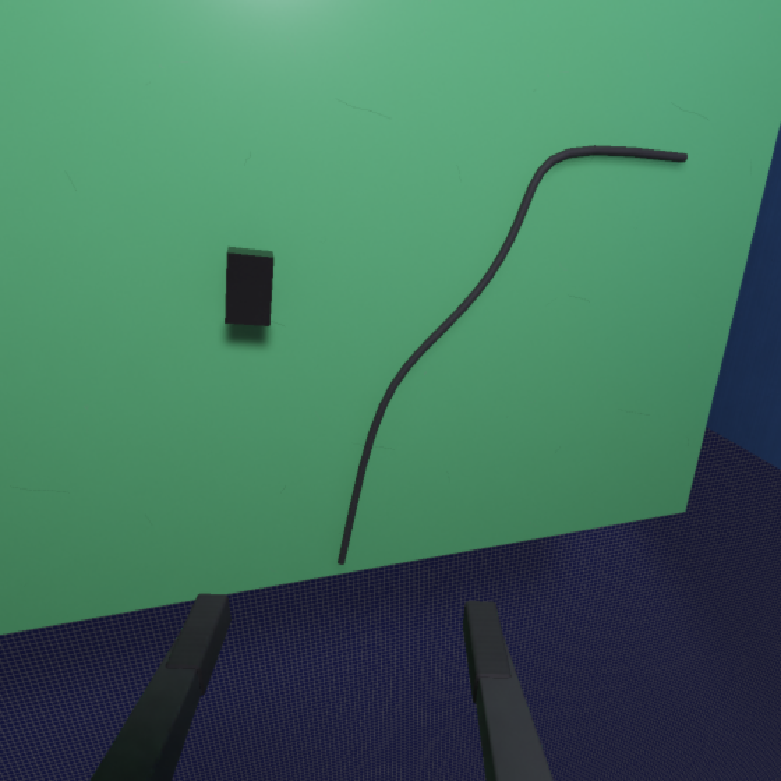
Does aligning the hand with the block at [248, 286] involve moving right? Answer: No.
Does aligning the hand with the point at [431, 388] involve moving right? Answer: Yes.
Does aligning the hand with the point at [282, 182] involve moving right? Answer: No.
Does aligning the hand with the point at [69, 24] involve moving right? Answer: No.
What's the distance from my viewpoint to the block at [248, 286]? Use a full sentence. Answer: Looking through the camera, the block at [248, 286] is about 28.6 cm away.
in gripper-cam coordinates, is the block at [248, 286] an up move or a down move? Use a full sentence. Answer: Seen from the hand camera, aiming at the block at [248, 286] calls for a shift up.
